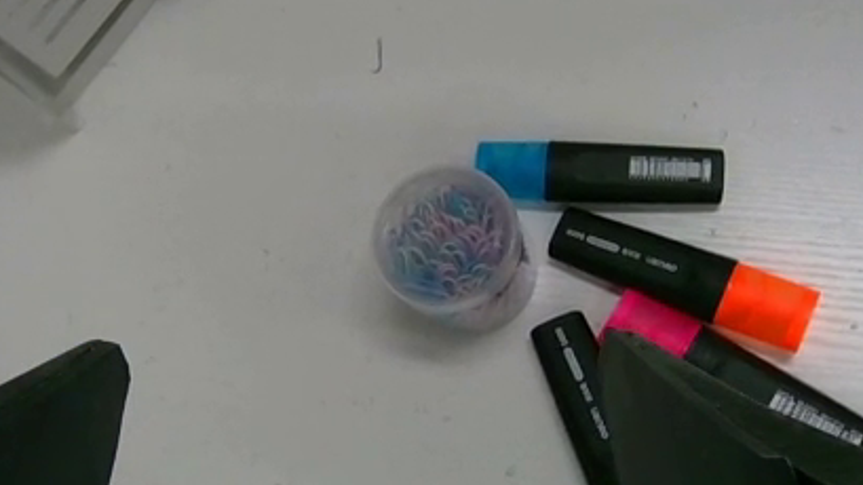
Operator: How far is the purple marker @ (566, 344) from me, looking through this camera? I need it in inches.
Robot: It's roughly 13.4 inches from the lens.
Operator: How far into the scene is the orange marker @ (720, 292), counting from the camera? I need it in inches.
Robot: Roughly 12.8 inches from the viewpoint.
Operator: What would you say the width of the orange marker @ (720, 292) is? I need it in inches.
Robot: Around 1.0 inches, I'd say.
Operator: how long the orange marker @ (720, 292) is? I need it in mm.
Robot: My estimate is 103 millimeters.
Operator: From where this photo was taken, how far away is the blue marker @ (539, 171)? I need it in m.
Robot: Maybe 0.363 meters.
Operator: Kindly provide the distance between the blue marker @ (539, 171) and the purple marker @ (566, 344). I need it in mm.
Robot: My estimate is 76 millimeters.
